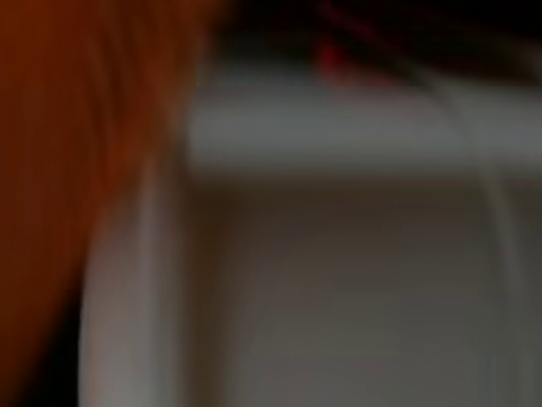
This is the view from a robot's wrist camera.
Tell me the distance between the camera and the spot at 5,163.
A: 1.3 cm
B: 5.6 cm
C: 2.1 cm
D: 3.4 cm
B
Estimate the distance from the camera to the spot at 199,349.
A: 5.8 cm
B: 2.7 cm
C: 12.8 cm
A
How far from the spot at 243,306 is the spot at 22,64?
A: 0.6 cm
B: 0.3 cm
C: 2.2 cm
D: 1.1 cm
C
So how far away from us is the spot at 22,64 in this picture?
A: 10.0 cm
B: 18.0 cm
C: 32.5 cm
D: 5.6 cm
D
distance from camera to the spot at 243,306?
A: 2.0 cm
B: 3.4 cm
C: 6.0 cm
C
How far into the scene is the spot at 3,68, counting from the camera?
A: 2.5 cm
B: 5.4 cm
B
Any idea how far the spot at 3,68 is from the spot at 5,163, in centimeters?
0.6 cm
